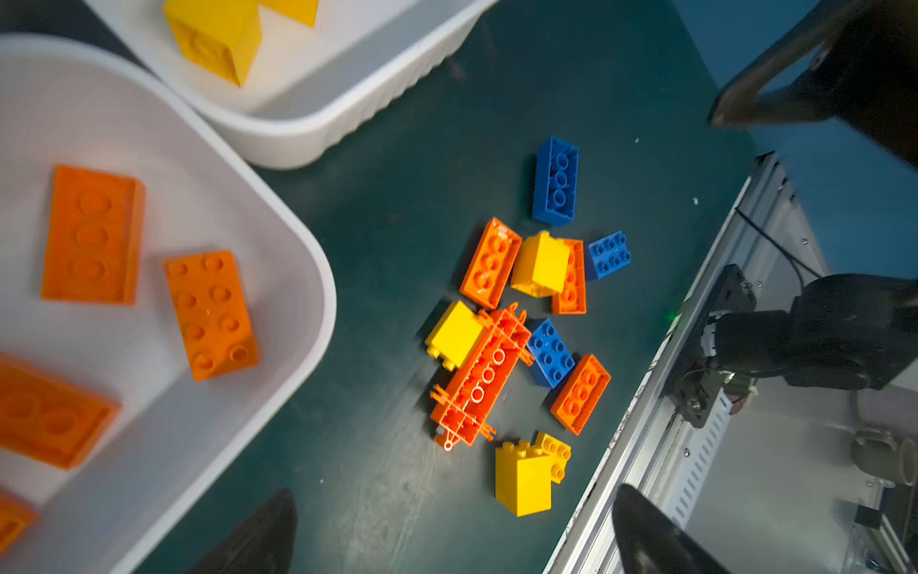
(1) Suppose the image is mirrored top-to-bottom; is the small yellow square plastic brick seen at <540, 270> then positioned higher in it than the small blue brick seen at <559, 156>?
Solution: Yes
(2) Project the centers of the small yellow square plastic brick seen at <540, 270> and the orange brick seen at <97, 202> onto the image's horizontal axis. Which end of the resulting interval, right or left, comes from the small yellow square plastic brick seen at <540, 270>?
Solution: Right
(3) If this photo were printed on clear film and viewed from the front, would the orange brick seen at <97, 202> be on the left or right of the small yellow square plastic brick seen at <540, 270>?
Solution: Left
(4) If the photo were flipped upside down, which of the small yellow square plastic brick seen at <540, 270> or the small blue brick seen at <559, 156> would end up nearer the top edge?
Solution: The small yellow square plastic brick
